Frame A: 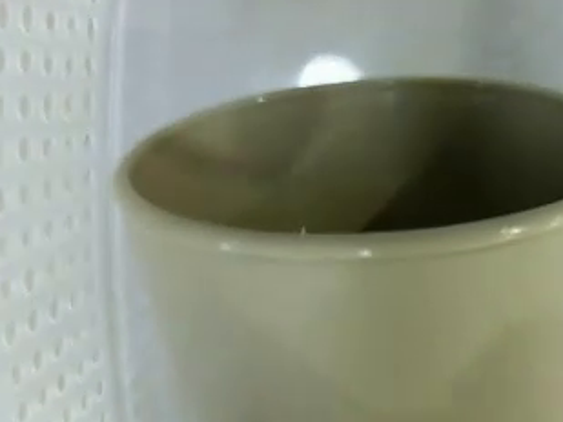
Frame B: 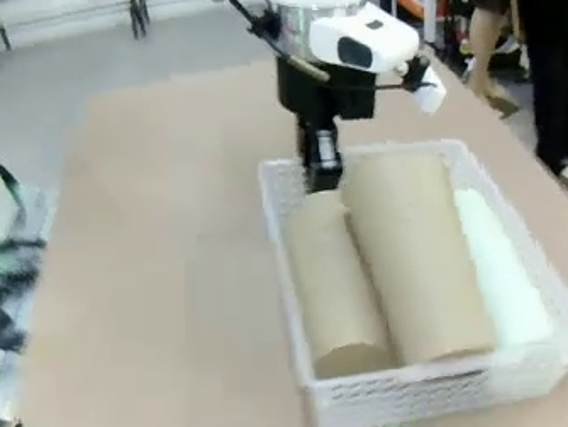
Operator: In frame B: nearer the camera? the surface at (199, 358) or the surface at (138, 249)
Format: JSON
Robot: {"estimate": "surface at (199, 358)"}
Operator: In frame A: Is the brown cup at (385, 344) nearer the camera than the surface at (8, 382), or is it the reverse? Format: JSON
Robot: {"estimate": "brown cup at (385, 344)"}
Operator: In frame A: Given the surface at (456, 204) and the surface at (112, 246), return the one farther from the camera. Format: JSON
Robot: {"estimate": "surface at (112, 246)"}
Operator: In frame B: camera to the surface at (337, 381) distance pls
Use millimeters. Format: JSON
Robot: {"estimate_mm": 383}
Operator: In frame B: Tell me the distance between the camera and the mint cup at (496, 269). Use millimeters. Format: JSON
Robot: {"estimate_mm": 445}
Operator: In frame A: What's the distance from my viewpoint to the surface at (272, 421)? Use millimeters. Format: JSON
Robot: {"estimate_mm": 81}
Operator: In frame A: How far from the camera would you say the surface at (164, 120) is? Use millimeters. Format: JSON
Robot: {"estimate_mm": 213}
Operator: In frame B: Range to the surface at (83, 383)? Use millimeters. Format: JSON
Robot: {"estimate_mm": 480}
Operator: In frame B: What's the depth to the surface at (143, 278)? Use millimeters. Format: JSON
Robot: {"estimate_mm": 583}
